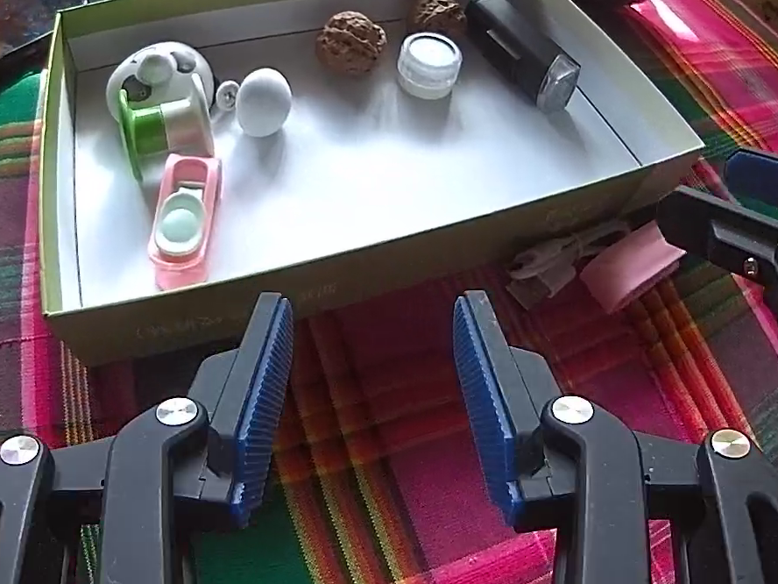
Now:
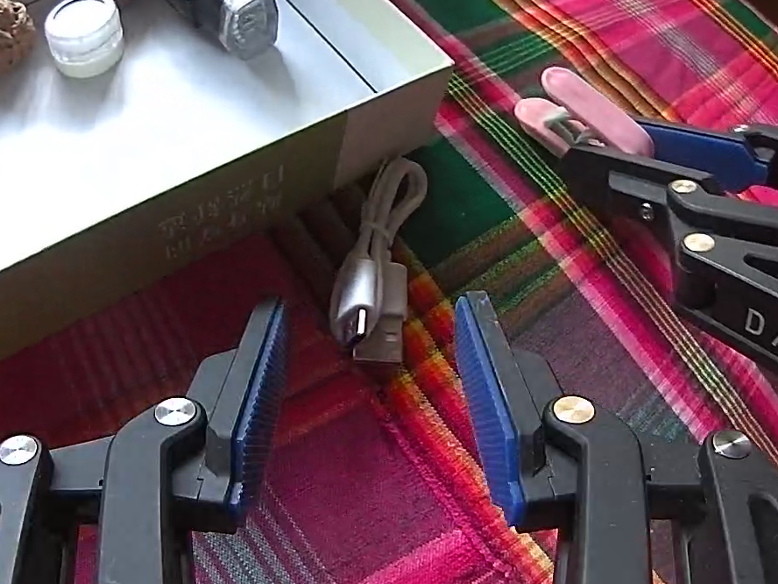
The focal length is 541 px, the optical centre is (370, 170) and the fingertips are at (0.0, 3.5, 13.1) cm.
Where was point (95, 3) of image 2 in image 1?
[442, 44]
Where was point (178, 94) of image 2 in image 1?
[502, 130]
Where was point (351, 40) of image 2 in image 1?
[622, 115]
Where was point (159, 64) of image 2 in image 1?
[484, 102]
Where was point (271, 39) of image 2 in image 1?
[565, 102]
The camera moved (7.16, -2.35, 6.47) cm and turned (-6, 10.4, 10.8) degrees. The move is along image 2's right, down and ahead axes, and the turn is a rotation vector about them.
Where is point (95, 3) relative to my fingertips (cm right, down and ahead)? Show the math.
In image 1: (442, 44)
Lens distortion: too large to triangulate
Depth ≈ 16.4 cm
Right of the camera ≈ -9.6 cm
Down from the camera ≈ -5.8 cm
From the fingertips = (right, down, depth) - fingertips = (-9.6, -5.8, 16.4) - (0.0, 3.5, 13.1) = (-9.6, -9.3, 3.3) cm
Would closing now pinch that exact spot? no
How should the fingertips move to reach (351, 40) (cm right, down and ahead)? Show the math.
In image 1: (622, 115)
Lens distortion: too large to triangulate
Depth ≈ 18.0 cm
Right of the camera = (x - centre x) × depth / focal length = (351 - 370) × 18.0 / 541 = -0.6 cm
Down from the camera = (y - centre y) × depth / focal length = (40 - 170) × 18.0 / 541 = -4.3 cm
From the fingertips = (right, down, depth) - fingertips = (-0.6, -4.3, 18.0) - (0.0, 3.5, 13.1) = (-0.6, -7.8, 4.9) cm
Would closing now pinch that exact spot? no
